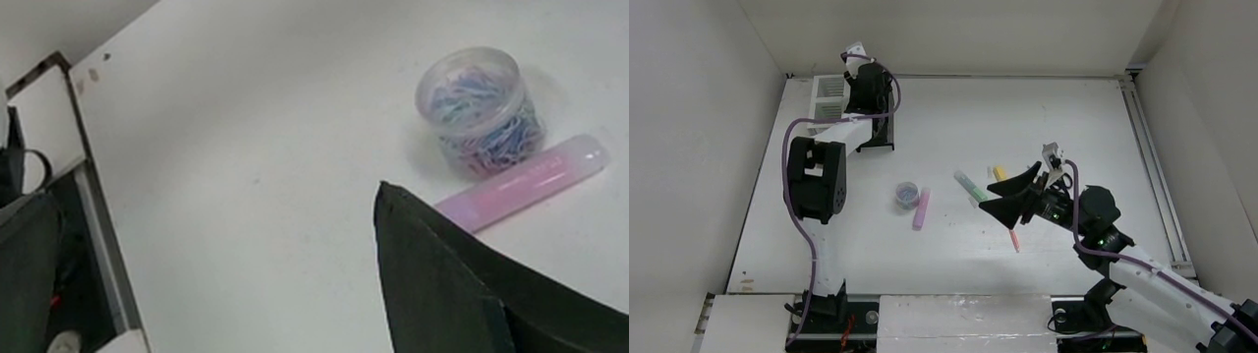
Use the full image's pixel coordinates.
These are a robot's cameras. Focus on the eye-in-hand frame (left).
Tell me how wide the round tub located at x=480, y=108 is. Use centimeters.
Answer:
5.4 centimeters
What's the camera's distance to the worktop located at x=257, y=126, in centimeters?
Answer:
55.9 centimeters
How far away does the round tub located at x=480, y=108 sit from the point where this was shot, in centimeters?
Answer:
40.0 centimeters
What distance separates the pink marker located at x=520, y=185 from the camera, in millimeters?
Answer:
389 millimeters
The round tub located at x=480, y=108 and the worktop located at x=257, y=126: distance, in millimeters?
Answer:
198 millimeters
